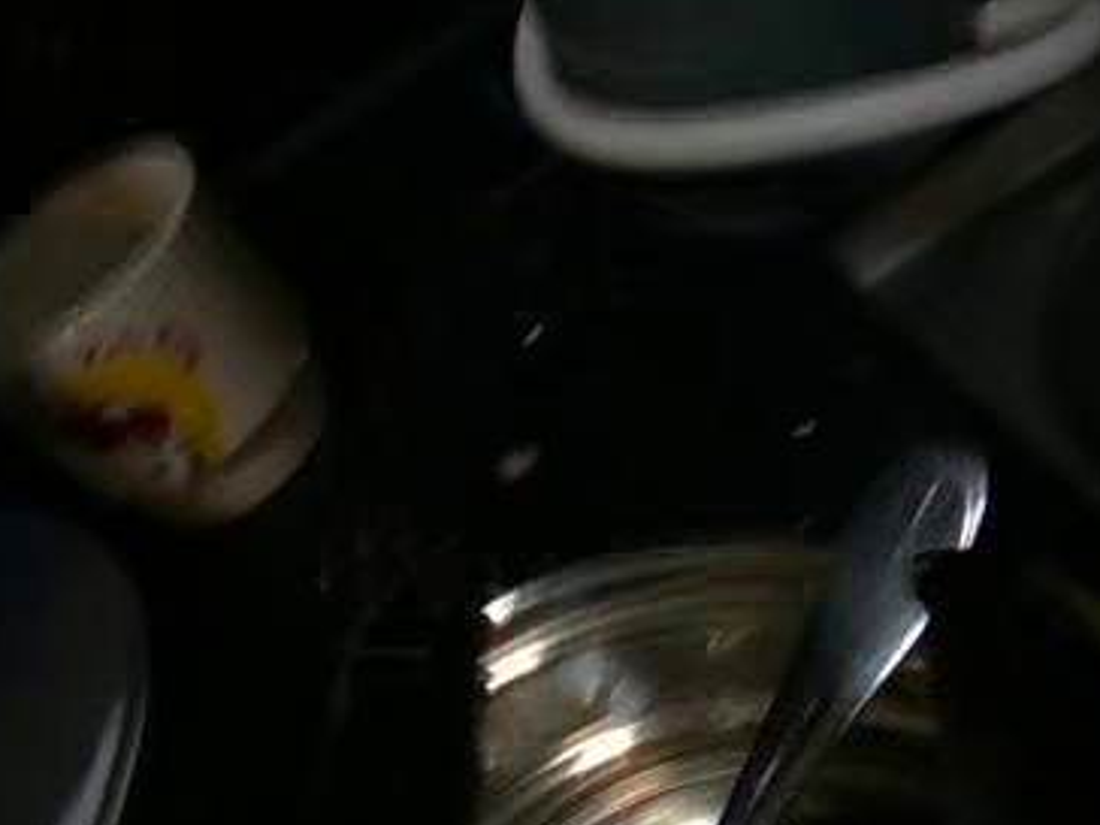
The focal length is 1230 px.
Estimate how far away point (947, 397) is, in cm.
32.9
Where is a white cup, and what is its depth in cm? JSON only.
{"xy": [116, 321], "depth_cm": 32.6}
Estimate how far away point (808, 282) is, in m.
0.371
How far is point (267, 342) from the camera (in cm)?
36.5
